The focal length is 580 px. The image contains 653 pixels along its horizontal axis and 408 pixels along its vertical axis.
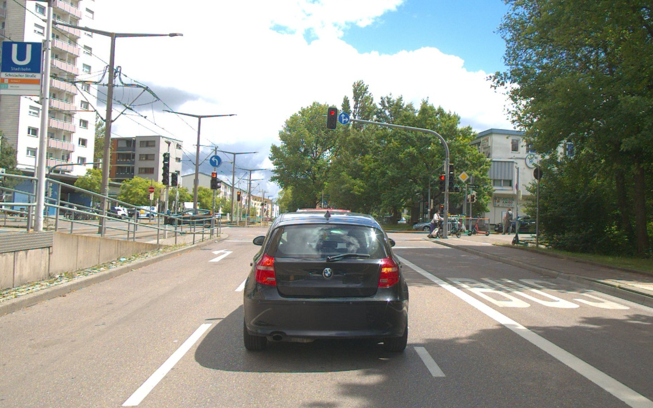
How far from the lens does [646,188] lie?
23469 mm

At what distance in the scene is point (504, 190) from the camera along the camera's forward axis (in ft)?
204

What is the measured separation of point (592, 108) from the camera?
14.2m

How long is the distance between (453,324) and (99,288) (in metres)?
6.39

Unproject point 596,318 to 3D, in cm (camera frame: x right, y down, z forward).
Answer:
(382, 154, 815)

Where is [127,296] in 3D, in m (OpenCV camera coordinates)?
(-3.29, 1.45, 9.67)

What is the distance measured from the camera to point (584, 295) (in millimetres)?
10488

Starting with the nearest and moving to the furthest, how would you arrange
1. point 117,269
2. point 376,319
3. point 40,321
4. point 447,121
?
1. point 376,319
2. point 40,321
3. point 117,269
4. point 447,121

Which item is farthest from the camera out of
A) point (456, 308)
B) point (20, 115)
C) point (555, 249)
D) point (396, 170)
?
point (20, 115)

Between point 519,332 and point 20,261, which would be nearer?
point 519,332

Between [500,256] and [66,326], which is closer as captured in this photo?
[66,326]

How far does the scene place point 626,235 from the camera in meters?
21.7

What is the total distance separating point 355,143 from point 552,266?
57529mm

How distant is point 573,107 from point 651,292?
6431 mm

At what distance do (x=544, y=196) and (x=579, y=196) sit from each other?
1724mm

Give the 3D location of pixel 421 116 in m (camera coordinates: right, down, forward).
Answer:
(10.05, -8.81, 60.93)

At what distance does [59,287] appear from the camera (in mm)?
9717

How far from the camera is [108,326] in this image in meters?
7.21

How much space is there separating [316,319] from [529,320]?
12.4ft

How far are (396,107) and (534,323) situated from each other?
6308 centimetres

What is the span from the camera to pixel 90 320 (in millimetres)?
7583

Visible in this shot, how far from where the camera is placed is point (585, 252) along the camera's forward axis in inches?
783
